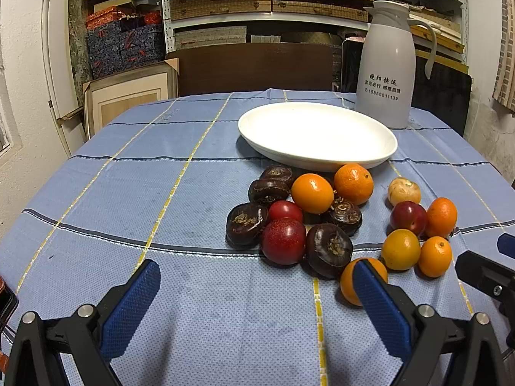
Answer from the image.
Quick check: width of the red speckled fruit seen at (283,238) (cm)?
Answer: A grasp on the red speckled fruit seen at (283,238) requires a jaw opening of about 3.4 centimeters.
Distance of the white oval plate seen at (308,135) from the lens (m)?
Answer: Relative to the camera, the white oval plate seen at (308,135) sits at a depth of 0.386 meters.
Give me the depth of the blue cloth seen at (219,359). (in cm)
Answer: The estimated depth of the blue cloth seen at (219,359) from the camera is 12.9 centimeters.
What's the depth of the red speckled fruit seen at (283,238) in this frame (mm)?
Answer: From the viewpoint of this photo, the red speckled fruit seen at (283,238) is 177 millimeters away.
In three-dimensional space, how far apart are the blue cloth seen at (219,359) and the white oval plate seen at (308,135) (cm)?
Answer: In the real scene, the blue cloth seen at (219,359) and the white oval plate seen at (308,135) are separated by 35.3 centimeters, point to point.
